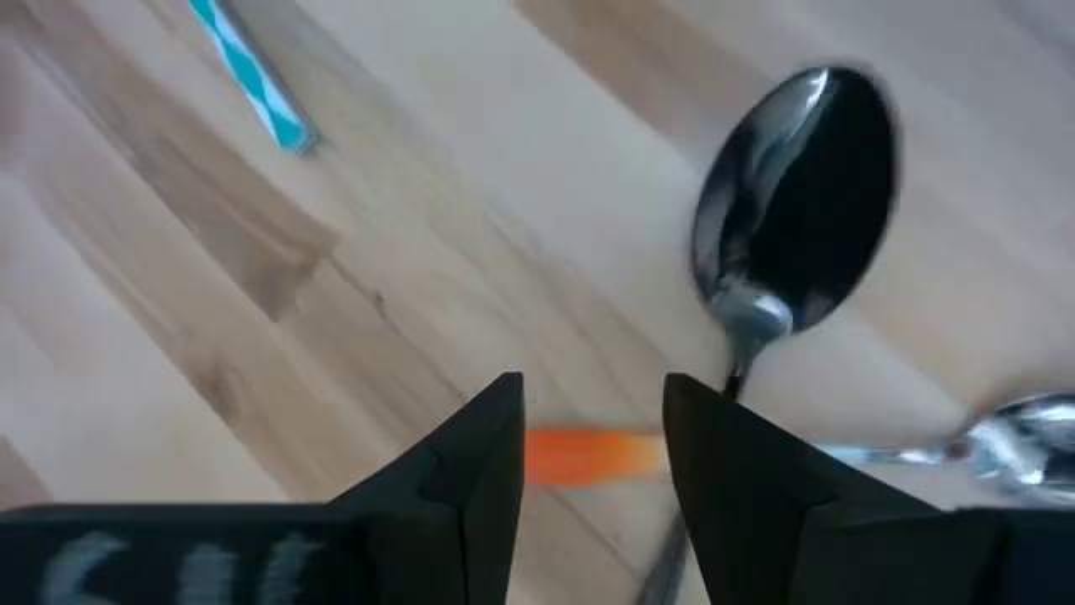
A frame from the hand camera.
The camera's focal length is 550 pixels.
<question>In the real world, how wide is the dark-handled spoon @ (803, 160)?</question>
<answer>Around 4.2 centimeters across.</answer>
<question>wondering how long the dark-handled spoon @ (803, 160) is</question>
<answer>6.9 centimeters.</answer>
